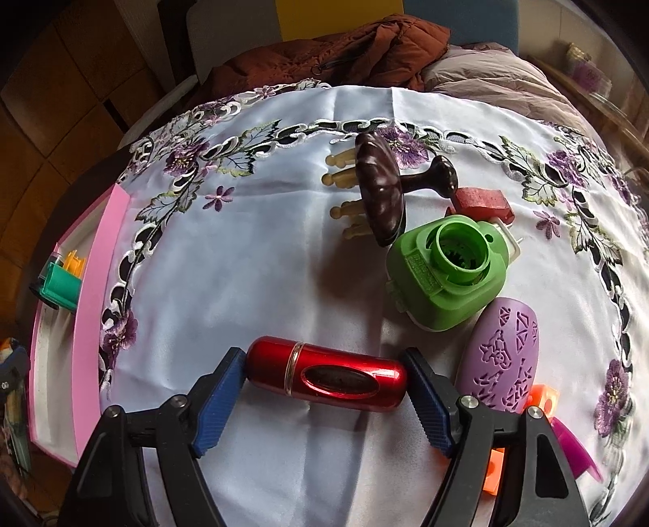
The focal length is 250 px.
Guess how far the spot at pixel (x=508, y=390) is from the lens.

About 78 mm

Where in the image do you see a green sharpener-like block, and how far from the camera (in mm)? Write absent for anything that's not in the picture.

(x=446, y=271), 95 mm

Does the photo show a dark wooden massager?

Yes

distance from camera to the small red block? Write absent for anything that's not in the picture.

About 114 mm

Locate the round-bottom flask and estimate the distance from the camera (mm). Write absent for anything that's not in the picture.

absent

I'd like the distance from the camera to the spot at pixel (x=124, y=369).

About 130 mm

Give a pixel on a red metal cylinder, and its distance along the optical axis in mm. Write absent for anything that's not in the picture.

(x=328, y=374), 98 mm

